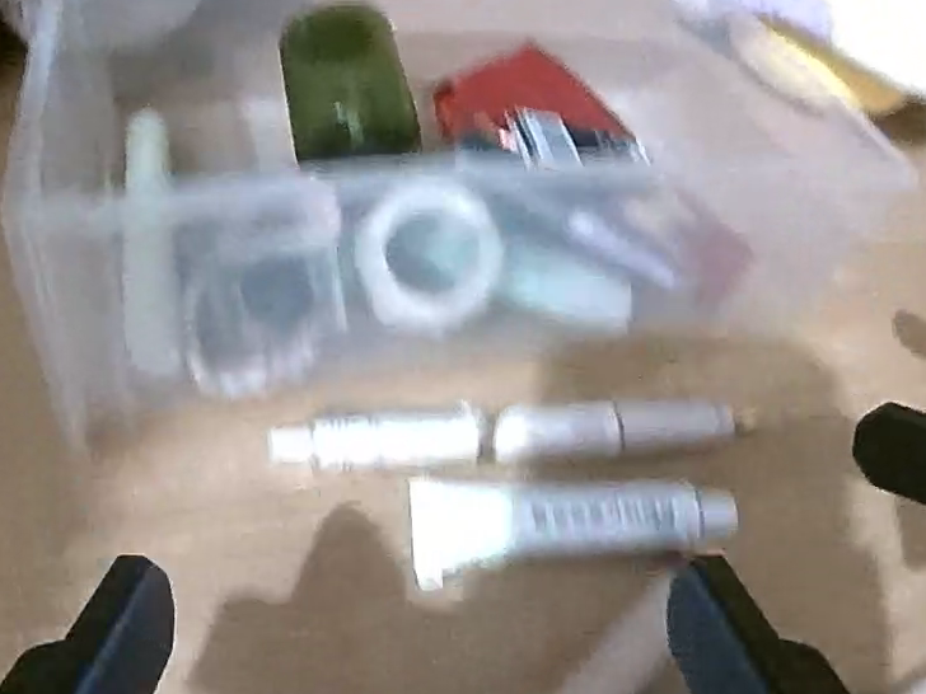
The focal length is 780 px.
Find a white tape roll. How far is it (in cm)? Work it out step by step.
Location: (439, 306)
Edge pixels: (361, 286), (498, 227)
Size in the image = sqrt((498 - 361)**2 + (286 - 227)**2) = 149 px
Actual size ~ 3.4 cm
Distance from the camera = focal length * actual size / size in the image = 780 * 3.4 / 149 = 17.8 cm
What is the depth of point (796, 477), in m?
0.220
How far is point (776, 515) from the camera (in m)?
0.209
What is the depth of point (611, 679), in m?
0.157
